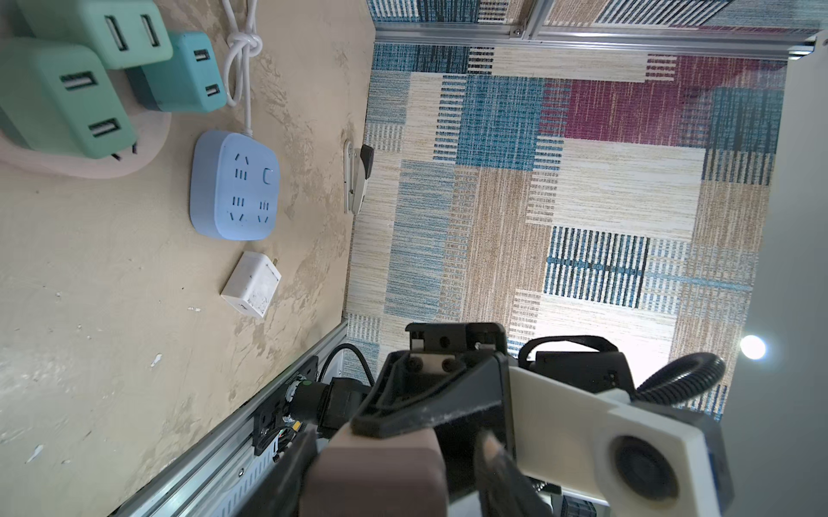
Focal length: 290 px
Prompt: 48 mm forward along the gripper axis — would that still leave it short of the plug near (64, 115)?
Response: yes

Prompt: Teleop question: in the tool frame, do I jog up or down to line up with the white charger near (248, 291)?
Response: Go down.

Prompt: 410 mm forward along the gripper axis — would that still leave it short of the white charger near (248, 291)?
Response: no

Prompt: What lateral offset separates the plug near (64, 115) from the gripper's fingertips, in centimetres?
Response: Should be 13.6 cm left.

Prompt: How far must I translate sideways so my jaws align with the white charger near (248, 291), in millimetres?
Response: 163 mm left, roughly.

